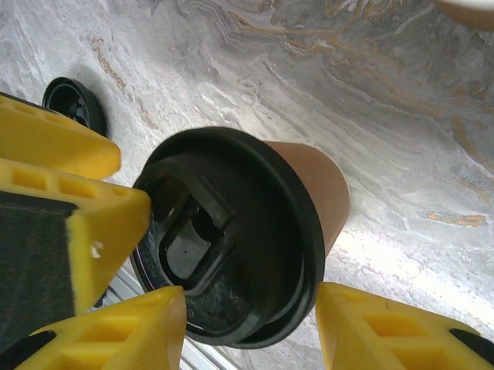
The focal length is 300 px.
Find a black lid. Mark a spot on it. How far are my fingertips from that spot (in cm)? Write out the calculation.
Where the fingertips would meet: pixel (251, 299), depth ~ 9.3 cm
Black lid: pixel (225, 231), depth ~ 8.8 cm
Ahead = object depth - fingertip depth = 8.8 - 9.3 = -0.5 cm
Right of the fingertips ~ -0.8 cm
Down from the fingertips ~ -2.2 cm
Total distance = sqrt(ahead**2 + right**2 + down**2) = sqrt((-0.5)**2 + (-0.8)**2 + (-2.2)**2) = 2.4 cm
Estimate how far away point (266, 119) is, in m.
0.20
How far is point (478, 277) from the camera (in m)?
0.15
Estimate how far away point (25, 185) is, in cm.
8.3
